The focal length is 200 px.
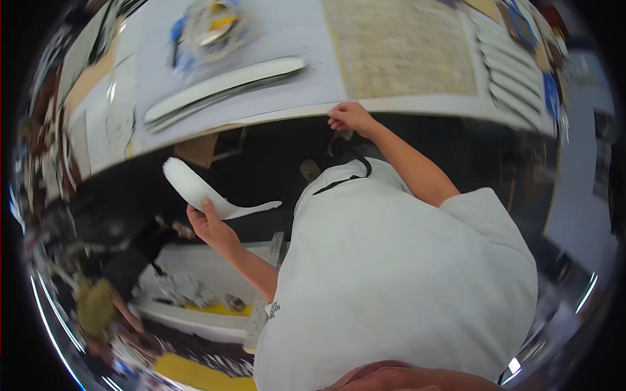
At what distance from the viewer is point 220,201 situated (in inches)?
14.25

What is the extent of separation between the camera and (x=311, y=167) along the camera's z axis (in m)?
1.26

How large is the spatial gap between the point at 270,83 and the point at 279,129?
75.64 inches

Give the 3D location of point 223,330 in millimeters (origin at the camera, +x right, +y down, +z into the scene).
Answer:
(-378, 569, 591)

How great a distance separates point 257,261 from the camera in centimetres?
40.1

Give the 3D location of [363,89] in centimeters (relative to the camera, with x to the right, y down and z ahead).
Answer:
(13.2, -29.4, 52.9)

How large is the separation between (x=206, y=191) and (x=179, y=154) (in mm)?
707

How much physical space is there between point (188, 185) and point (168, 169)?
8.6 cm

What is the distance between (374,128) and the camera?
0.43 m

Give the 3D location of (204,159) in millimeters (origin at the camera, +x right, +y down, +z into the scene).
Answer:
(-533, -140, 832)

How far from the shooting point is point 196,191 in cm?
33.1

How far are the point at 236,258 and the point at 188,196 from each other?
0.15 meters

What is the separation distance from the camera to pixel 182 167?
1.145ft

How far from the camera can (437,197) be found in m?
0.34

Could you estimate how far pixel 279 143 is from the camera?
2359mm

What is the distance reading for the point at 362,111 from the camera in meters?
0.45
